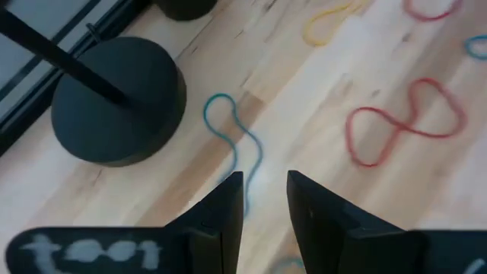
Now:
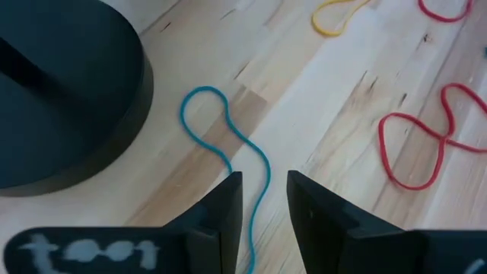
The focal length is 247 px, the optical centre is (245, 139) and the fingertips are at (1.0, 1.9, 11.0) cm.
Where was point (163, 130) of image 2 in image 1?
[192, 125]
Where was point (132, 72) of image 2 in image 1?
[171, 89]
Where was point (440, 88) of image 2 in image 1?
[409, 83]
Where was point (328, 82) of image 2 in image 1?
[312, 84]
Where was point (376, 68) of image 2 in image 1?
[354, 70]
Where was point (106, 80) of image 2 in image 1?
[155, 95]
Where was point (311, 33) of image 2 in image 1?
[302, 45]
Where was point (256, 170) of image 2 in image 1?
[252, 152]
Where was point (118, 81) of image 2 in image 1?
[162, 96]
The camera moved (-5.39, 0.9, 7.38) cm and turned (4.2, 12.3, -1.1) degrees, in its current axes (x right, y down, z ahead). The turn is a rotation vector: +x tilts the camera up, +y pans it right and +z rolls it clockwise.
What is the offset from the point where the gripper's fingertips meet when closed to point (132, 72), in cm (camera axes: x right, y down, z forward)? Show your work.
Match in image 1: (171, 89)
Lens distortion: small
Without the rotation = (171, 89) rotated by (-4.2, -12.3, 1.1) degrees = (111, 102)
Parallax in y = 102 - 72 = 30 px
Pixels from centre = 102 - 139 = -37 px
Depth = (focal length · move down - pixels from centre · move ahead) / parallax = (247 · 0.9 - (-37) · 7.38) / 30 = (222.3 - (-273.06)) / 30 = 495.36 / 30 = 16.5 cm
Right of the camera = (x - centre x) · depth / focal length = (132 - 245) · 16.5 / 247 = -7.5 cm
Down from the camera = (y - centre y) · depth / focal length = (72 - 139) · 16.5 / 247 = -4.5 cm
Offset = (right, down, depth) - fingertips = (-7.5, -4.5, 16.5) - (1.0, 1.9, 11.0) = (-8.5, -6.4, 5.5) cm
Would the fingertips close on that exact spot? no
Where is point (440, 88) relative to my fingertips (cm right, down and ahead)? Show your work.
Match in image 1: (409, 83)
Lens distortion: small
Without the rotation = (409, 83) rotated by (-4.2, -12.3, 1.1) degrees = (340, 109)
Parallax in x = 340 - 440 = -100 px
Pixels from centre = 340 - 245 = 95 px
Depth = (focal length · move right - pixels from centre · move ahead) / parallax = (247 · (-5.39) - 95 · 7.38) / (-100) = (-1331.33 - 701.1) / (-100) = -2032.43 / (-100) = 20.3 cm
Right of the camera ≈ 16.3 cm
Down from the camera ≈ -4.2 cm
Offset = (right, down, depth) - fingertips = (16.3, -4.2, 20.3) - (1.0, 1.9, 11.0) = (15.3, -6.1, 9.3) cm
Would the fingertips close on that exact spot? no
